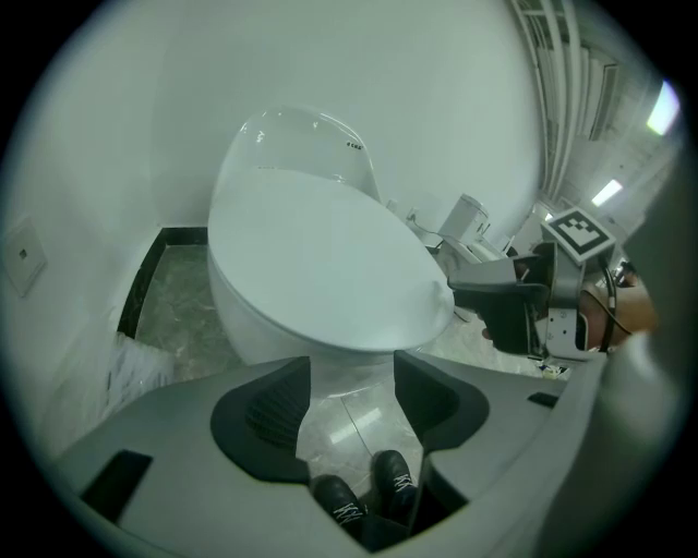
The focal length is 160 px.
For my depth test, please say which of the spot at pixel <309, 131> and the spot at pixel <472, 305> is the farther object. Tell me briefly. The spot at pixel <309, 131> is the more distant one.
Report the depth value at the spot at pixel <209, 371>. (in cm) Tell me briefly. The camera is 34.1 centimeters from the spot at pixel <209, 371>.
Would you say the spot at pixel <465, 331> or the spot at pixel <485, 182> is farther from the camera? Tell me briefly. The spot at pixel <485, 182>, it's more distant.
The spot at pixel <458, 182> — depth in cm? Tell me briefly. 110.7 centimeters from the camera.
